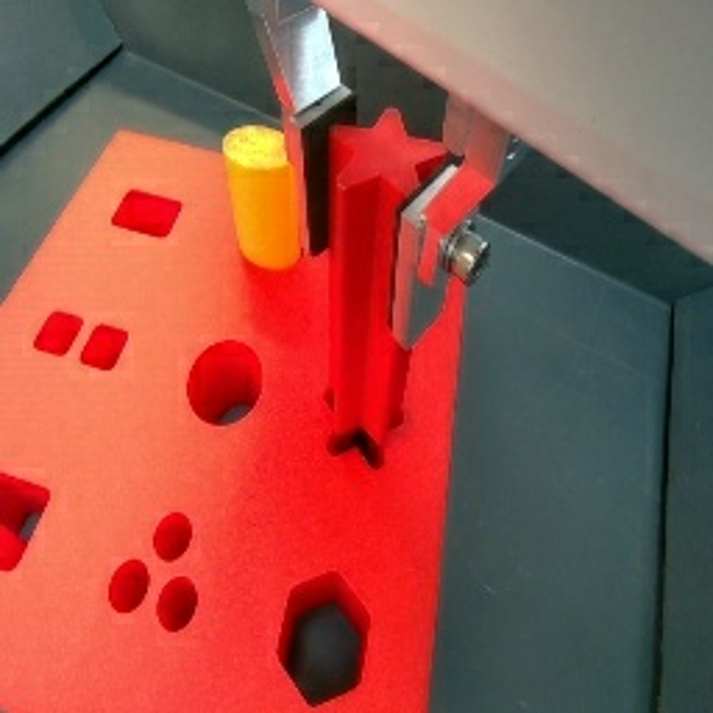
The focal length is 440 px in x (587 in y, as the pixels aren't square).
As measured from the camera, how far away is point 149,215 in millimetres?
264

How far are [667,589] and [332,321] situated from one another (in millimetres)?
206

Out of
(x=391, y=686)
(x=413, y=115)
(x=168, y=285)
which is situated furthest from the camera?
(x=413, y=115)

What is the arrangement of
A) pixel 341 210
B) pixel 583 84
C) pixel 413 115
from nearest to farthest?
pixel 583 84 < pixel 341 210 < pixel 413 115

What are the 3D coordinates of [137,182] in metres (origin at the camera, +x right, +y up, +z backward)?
(-0.127, 0.079, -0.260)

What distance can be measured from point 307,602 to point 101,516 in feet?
0.300

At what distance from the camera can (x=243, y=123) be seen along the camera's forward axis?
36.6cm

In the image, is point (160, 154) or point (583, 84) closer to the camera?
point (583, 84)

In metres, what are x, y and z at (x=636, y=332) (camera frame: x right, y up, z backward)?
(0.199, 0.012, -0.297)

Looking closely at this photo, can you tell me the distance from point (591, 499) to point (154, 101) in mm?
402

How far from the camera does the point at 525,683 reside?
0.673ft

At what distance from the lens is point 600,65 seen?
2.39 inches

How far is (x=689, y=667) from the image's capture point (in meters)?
0.199

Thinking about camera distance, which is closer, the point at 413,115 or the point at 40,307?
the point at 40,307

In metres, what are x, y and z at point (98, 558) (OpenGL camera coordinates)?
(-0.099, -0.060, -0.171)

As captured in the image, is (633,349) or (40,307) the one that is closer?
(40,307)

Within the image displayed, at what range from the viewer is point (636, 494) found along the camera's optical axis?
9.78 inches

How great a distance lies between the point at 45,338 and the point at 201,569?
12.6 cm

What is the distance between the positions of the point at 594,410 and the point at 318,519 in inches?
7.46

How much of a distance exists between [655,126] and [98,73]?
45.2 centimetres

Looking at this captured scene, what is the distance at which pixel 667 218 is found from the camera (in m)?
0.063

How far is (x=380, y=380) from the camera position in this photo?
164 mm

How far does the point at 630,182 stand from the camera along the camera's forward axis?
64 mm
